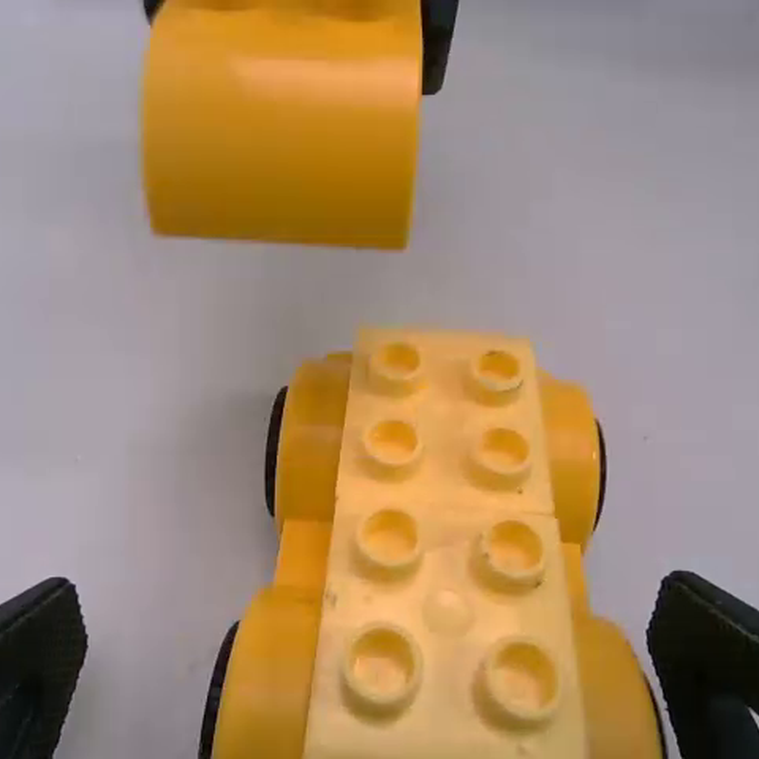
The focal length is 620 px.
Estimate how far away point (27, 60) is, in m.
0.285
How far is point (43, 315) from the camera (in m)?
0.173
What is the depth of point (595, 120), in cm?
26.0
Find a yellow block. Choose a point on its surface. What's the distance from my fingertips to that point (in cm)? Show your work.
Where the fingertips would meet: pixel (369, 609), depth ≈ 9.5 cm
Yellow block: pixel (280, 103), depth ≈ 7.5 cm
Ahead = object depth - fingertip depth = 7.5 - 9.5 = -2.0 cm
Right of the fingertips ≈ -1.1 cm
Down from the fingertips ≈ -6.9 cm
Distance = √(ahead² + right² + down²) = √((-2.0)² + (-1.1)² + (-6.9)²) = 7.3 cm
